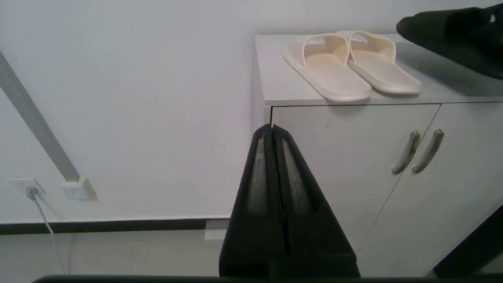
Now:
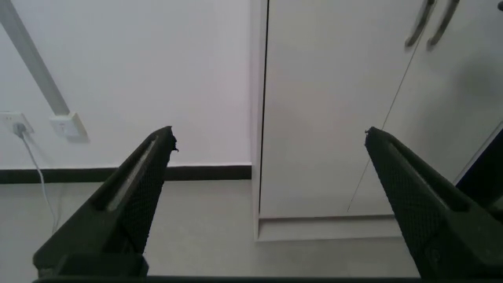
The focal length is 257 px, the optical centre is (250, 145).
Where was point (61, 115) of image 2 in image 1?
[72, 182]
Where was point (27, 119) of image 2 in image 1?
[39, 182]
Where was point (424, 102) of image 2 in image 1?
[409, 207]
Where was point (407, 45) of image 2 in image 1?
[394, 173]
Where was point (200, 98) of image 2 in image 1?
[203, 167]
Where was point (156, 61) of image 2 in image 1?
[163, 139]
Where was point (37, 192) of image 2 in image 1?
[47, 244]
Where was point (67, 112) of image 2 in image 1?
[77, 178]
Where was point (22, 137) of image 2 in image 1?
[34, 199]
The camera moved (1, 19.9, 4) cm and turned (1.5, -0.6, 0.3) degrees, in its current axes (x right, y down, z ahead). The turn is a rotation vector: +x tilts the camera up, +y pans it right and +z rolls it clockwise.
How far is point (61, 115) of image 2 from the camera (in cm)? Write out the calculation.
In image 1: (72, 182)
Lens distortion: small
Corrected for the turn = (72, 182) rotated by (-1.5, 0.6, -0.3) degrees = (75, 190)
Parallax in y = 190 - 115 = 75 px
Pixels from centre = 190 - 145 = 45 px
Depth = (focal length * move down - pixels from centre * move ahead) / parallax = (257 * 19.9 - 45 * 4) / 75 = (5114.3 - 180) / 75 = 4934.3 / 75 = 65.8 cm
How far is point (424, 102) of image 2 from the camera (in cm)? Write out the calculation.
In image 1: (409, 207)
Lens distortion: small
Corrected for the turn = (409, 207) rotated by (-1.5, 0.6, -0.3) degrees = (414, 214)
Parallax in y = 214 - 102 = 112 px
Pixels from centre = 214 - 145 = 69 px
Depth = (focal length * move down - pixels from centre * move ahead) / parallax = (257 * 19.9 - 69 * 4) / 112 = (5114.3 - 276) / 112 = 4838.3 / 112 = 43.2 cm
